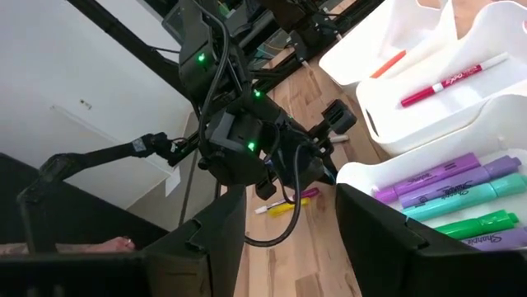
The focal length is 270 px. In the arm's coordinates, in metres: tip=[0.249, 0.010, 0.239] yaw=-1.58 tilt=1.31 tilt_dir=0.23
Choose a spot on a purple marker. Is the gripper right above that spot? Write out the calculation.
Purple marker: at (504, 165)
Spot straight below the gripper: below the picture
Gap right in the picture ≈ 0.104 m
Gap up in the picture ≈ 0.123 m
Picture right, in the arm's axes = (cos(yaw), sin(yaw)) = (cos(-1.58), sin(-1.58)) = (-0.009, -1.000)
Picture up, in the arm's axes = (-sin(yaw), cos(yaw)) = (1.000, -0.009)
Move = gap right × picture right + gap up × picture up = 0.104 × (-0.009, -1.000) + 0.123 × (1.000, -0.009) = (0.122, -0.105) m
Target = tip + move = (0.249, 0.010) + (0.122, -0.105) = (0.371, -0.095) m
Length of the move = √(0.122² + (-0.105)²) = 0.161 m
Lined up (within 0.02 m)? 0.161 ≥ 0.02, so no
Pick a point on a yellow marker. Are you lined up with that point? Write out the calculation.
Yellow marker: at (284, 207)
Spot straight below the gripper: below the picture
Gap right in the picture ≈ -0.180 m
Gap up in the picture ≈ 0.211 m
Picture right, in the arm's axes = (cos(yaw), sin(yaw)) = (cos(-1.58), sin(-1.58)) = (-0.009, -1.000)
Picture up, in the arm's axes = (-sin(yaw), cos(yaw)) = (1.000, -0.009)
Move = gap right × picture right + gap up × picture up = -0.180 × (-0.009, -1.000) + 0.211 × (1.000, -0.009) = (0.213, 0.178) m
Target = tip + move = (0.249, 0.010) + (0.213, 0.178) = (0.462, 0.188) m
Length of the move = √(0.213² + 0.178²) = 0.278 m
Lined up (within 0.02 m)? 0.278 ≥ 0.02, so no
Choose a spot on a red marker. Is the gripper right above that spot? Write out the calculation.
Red marker: at (429, 91)
Spot straight below the gripper: below the picture
Gap right in the picture ≈ 0.098 m
Gap up in the picture ≈ 0.279 m
Picture right, in the arm's axes = (cos(yaw), sin(yaw)) = (cos(-1.58), sin(-1.58)) = (-0.009, -1.000)
Picture up, in the arm's axes = (-sin(yaw), cos(yaw)) = (1.000, -0.009)
Move = gap right × picture right + gap up × picture up = 0.098 × (-0.009, -1.000) + 0.279 × (1.000, -0.009) = (0.278, -0.101) m
Target = tip + move = (0.249, 0.010) + (0.278, -0.101) = (0.527, -0.091) m
Length of the move = √(0.278² + (-0.101)²) = 0.296 m
Lined up (within 0.02 m)? 0.296 ≥ 0.02, so no
